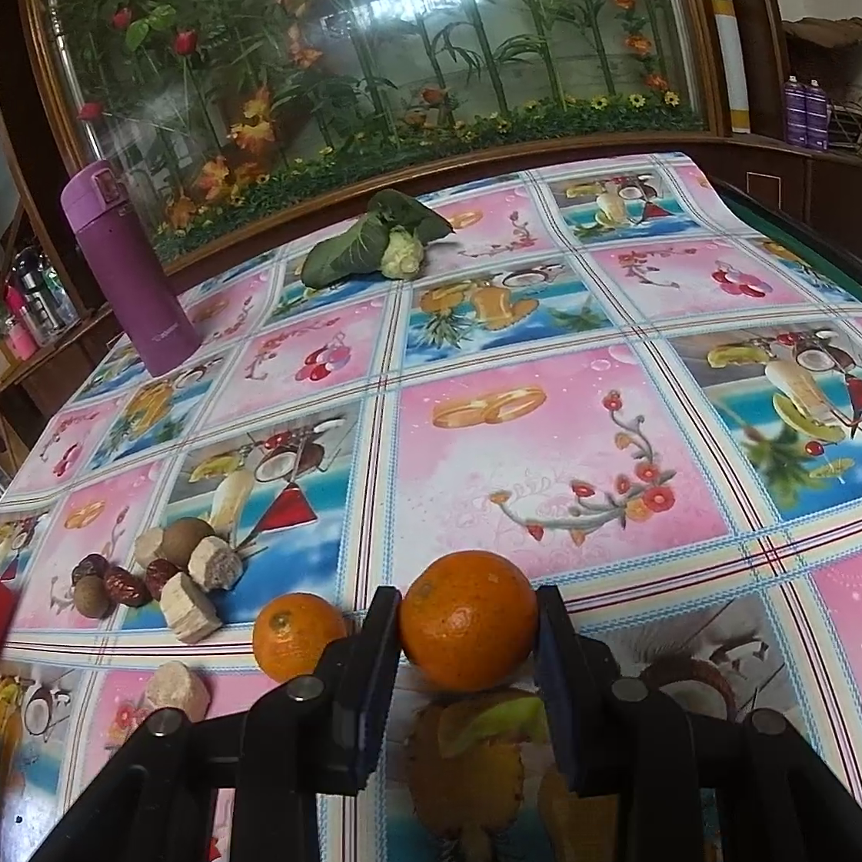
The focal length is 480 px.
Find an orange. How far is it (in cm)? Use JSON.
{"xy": [470, 612], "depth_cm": 9.9}
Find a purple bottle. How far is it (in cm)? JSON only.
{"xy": [124, 264], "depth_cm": 31.1}
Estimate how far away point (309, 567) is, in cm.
17.9
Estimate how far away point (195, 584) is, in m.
0.168
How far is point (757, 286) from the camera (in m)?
0.257
